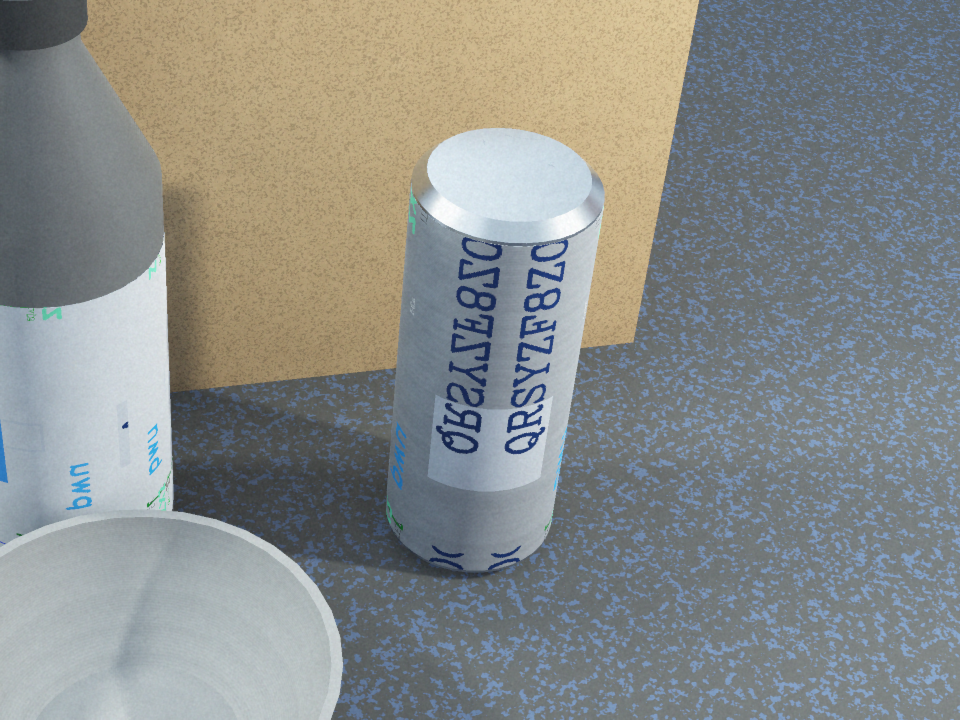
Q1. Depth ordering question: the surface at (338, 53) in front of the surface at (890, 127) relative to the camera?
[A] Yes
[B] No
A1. A

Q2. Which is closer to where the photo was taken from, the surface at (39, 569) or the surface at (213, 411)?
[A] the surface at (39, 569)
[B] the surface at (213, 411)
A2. A

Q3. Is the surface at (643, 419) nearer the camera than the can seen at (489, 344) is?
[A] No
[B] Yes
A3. A

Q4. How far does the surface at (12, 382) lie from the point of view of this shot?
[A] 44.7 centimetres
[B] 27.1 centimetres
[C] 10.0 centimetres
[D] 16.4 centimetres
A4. A

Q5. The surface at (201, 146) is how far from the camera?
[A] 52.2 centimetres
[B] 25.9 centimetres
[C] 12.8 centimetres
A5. A

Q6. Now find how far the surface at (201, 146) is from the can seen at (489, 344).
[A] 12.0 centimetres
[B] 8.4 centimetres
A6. A

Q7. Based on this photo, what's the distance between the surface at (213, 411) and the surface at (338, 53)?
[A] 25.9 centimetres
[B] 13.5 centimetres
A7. B

